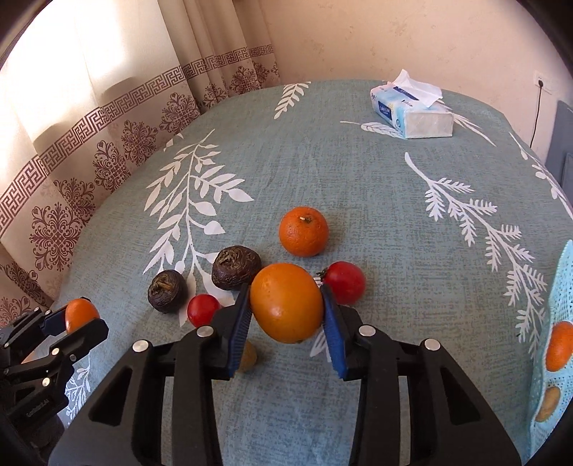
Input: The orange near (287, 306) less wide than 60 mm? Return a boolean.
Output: true
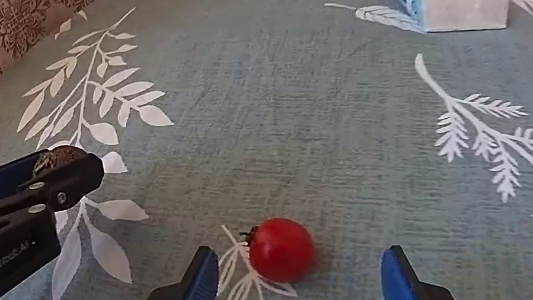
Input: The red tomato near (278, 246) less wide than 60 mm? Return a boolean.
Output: true
